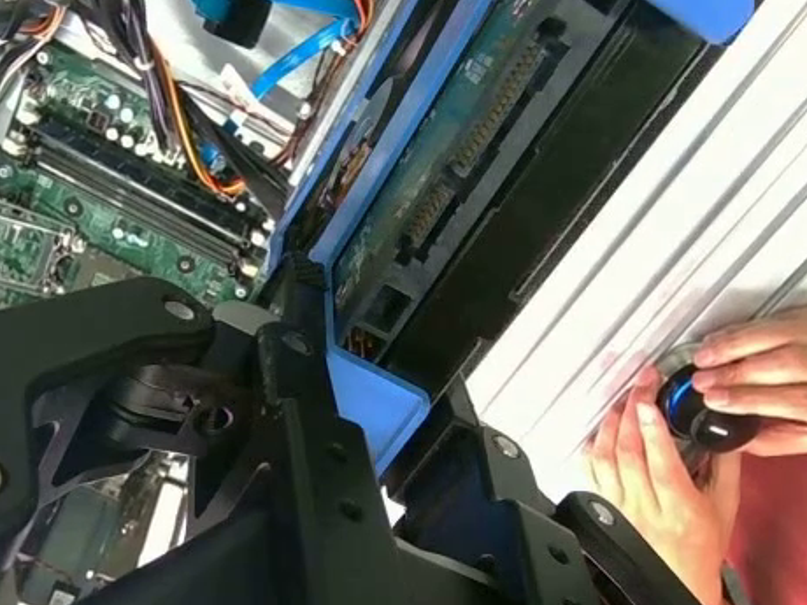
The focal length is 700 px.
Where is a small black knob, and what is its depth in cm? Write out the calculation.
Location: (714, 432)
Opposite edges: (663, 384), (741, 446)
Span in the image = √((741 - 663)² + (446 - 384)²) = 100 px
True span ≈ 6.3 cm
Distance from the camera = focal length · true span / span in the image = 700 · 6.3 / 100 = 44.1 cm
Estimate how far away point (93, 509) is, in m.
0.47
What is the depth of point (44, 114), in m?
0.39
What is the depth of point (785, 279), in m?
0.46
